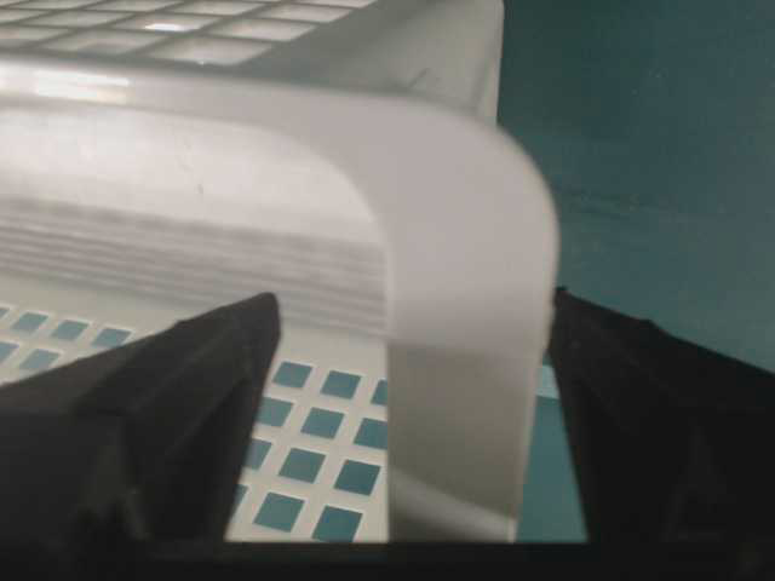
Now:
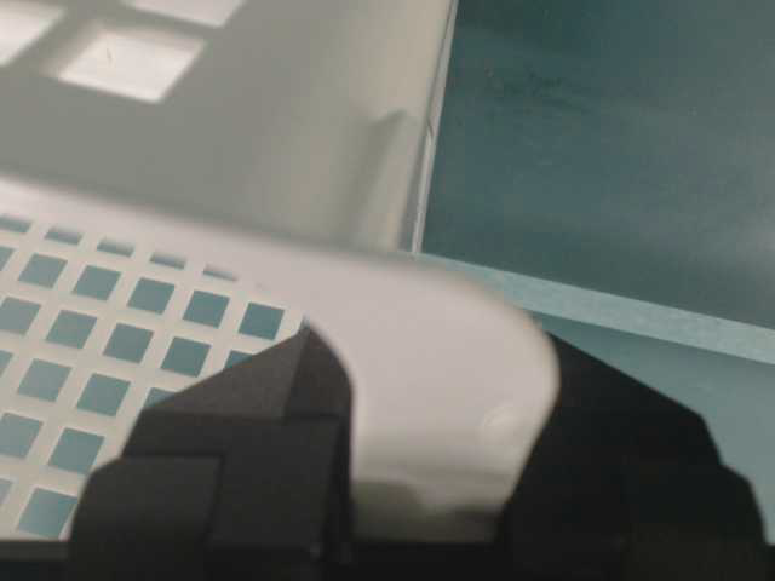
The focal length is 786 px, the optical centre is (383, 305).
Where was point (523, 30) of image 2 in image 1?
[526, 135]
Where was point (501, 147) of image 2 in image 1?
hidden
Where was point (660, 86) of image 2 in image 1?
[662, 173]
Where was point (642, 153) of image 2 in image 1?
[655, 234]
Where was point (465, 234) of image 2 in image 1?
hidden
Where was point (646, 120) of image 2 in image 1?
[653, 204]
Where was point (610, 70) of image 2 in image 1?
[612, 163]
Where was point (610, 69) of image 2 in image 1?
[612, 161]
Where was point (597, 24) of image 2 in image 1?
[594, 123]
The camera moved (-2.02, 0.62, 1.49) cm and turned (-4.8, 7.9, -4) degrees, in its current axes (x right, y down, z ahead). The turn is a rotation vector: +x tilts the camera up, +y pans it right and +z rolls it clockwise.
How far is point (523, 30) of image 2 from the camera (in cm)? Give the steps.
Match in image 1: (526, 135)
Lens distortion: small
With the camera's turn undone = (526, 135) rotated by (4.8, -7.9, 4) degrees = (432, 75)
Disparity in x = 432 - 523 = -91 px
Pixels from centre = 432 - 383 = 49 px
Depth = (focal length × move right - pixels from centre × move ahead) / disparity = (786 × (-2.02) - 49 × 1.49) / (-91) = (-1587.72 - 73.01) / (-91) = -1660.73 / (-91) = 18.2 cm
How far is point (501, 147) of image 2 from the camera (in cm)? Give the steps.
Match in image 1: hidden, so can't triangulate
Depth by eye ≈ 20.0 cm
